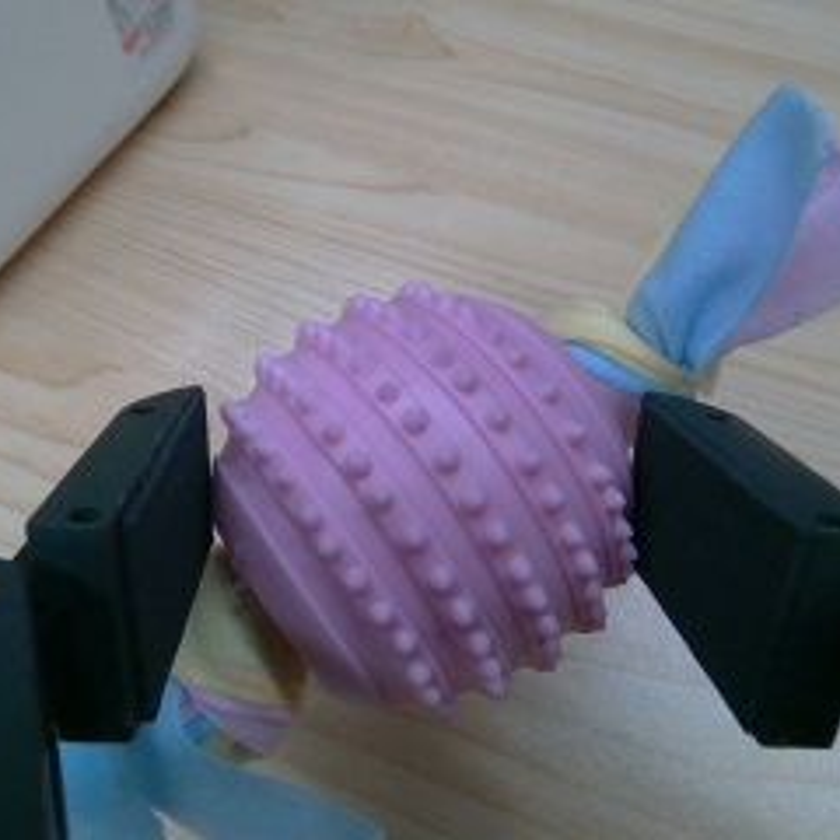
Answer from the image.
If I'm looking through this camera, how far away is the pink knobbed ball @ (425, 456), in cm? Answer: It's 8.3 cm away.
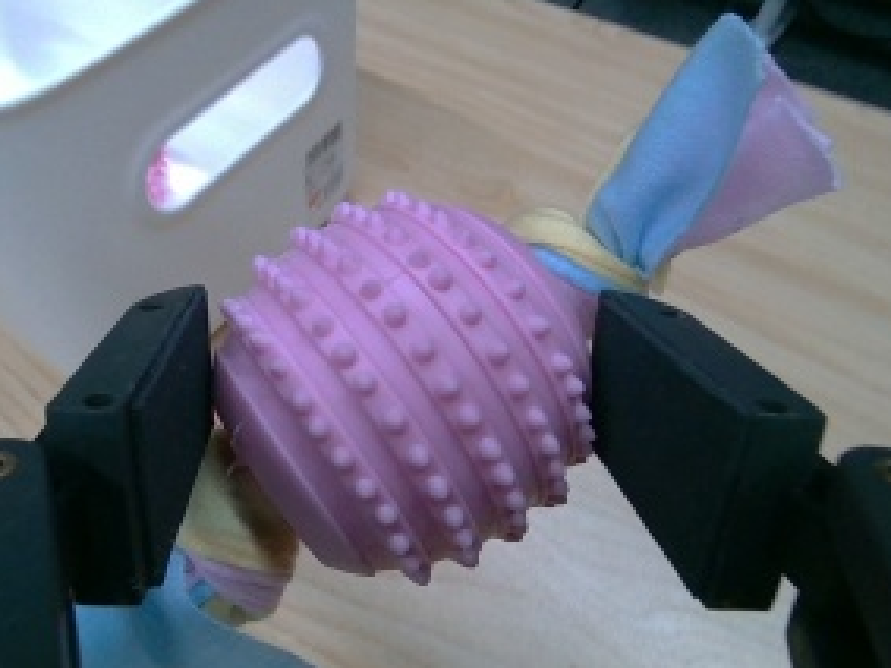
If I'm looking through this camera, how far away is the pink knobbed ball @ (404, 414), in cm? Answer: It's 8.2 cm away.
